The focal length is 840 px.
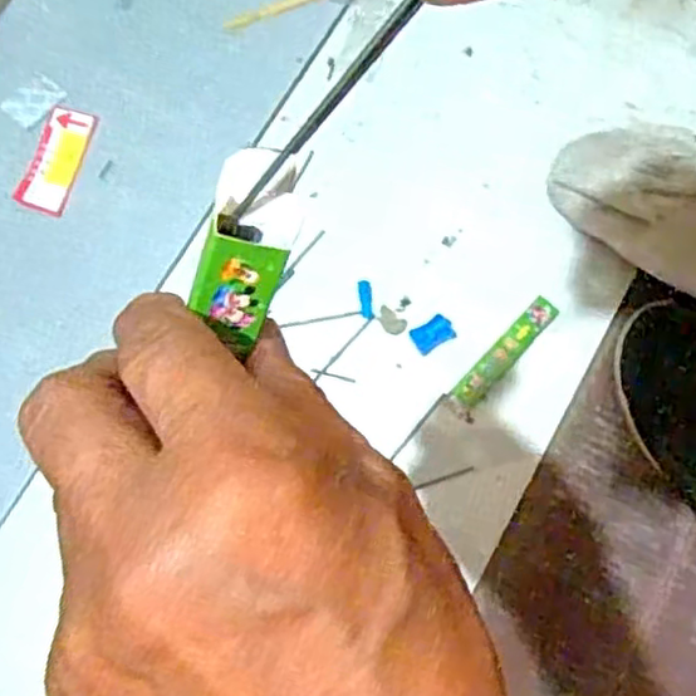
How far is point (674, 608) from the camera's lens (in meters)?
0.582

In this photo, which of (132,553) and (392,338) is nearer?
(132,553)

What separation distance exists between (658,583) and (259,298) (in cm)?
48.2

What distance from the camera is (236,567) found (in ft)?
0.482

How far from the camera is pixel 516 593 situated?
58.5cm

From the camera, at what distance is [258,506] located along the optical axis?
0.149 metres

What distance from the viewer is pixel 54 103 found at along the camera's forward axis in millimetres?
678

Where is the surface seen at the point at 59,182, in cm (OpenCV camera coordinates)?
(-22.8, -13.1, 66.6)

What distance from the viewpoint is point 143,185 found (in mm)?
687

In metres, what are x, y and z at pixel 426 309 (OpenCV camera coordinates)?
(0.059, -0.029, 0.633)

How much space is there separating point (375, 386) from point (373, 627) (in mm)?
468

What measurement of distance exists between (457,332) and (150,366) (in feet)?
1.543

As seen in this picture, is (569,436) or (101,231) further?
(101,231)

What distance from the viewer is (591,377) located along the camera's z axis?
61.8 centimetres

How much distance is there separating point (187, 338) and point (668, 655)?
20.46 inches

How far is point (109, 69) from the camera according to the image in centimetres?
69.8

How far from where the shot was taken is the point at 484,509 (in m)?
0.593

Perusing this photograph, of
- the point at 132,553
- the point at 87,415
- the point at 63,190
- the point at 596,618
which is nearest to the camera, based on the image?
the point at 132,553

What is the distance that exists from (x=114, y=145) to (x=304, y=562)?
60.1 cm

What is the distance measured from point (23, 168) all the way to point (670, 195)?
1.609 feet

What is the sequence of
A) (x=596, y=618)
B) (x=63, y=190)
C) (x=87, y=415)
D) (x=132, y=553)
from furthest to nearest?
1. (x=63, y=190)
2. (x=596, y=618)
3. (x=87, y=415)
4. (x=132, y=553)

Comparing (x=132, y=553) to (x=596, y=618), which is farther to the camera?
(x=596, y=618)

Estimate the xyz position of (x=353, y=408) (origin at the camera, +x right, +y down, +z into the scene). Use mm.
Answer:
(4, 44, 615)
